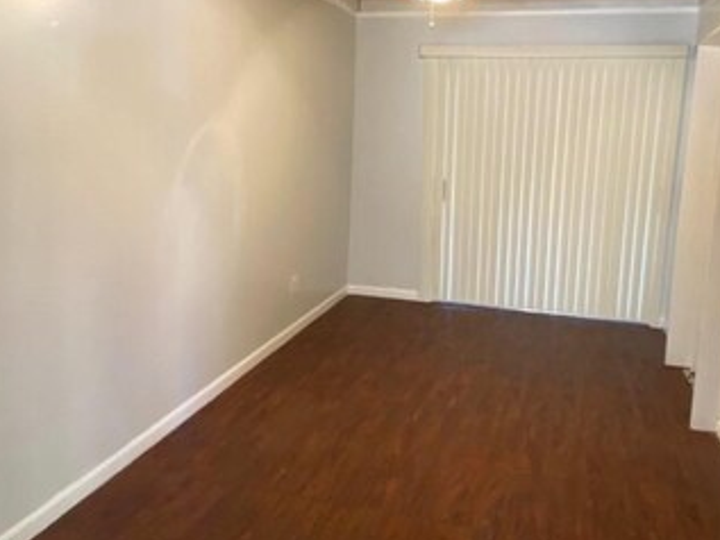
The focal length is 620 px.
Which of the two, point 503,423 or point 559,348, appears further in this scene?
point 559,348

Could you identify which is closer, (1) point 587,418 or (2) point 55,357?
(2) point 55,357

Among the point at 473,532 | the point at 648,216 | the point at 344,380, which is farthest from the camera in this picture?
the point at 648,216

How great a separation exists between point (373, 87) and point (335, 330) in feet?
6.28

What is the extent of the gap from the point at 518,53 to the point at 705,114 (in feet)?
4.74

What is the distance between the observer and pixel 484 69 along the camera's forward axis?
4482 mm

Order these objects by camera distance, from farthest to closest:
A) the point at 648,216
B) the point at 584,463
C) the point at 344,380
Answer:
the point at 648,216 → the point at 344,380 → the point at 584,463

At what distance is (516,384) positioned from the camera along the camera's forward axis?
3519 millimetres

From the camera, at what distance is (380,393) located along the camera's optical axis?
3.42 metres

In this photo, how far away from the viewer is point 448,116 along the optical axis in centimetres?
468

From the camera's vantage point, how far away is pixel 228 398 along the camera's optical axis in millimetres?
3371

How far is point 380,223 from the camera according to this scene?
5.07 meters

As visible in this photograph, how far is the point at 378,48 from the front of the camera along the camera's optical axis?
474cm

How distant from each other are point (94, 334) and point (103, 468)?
55 cm

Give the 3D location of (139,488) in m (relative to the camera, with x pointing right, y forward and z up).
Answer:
(-0.84, 2.59, -0.85)

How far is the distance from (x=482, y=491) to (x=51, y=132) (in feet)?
6.75

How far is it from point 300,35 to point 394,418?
237cm

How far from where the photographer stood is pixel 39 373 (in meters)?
2.26

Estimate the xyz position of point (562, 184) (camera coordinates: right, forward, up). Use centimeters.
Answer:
(152, 448, 64)

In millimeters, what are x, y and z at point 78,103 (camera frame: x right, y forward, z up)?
(-962, 2242, 585)

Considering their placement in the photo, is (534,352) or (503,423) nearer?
(503,423)

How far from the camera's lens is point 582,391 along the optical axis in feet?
11.2

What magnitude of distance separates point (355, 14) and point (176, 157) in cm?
246
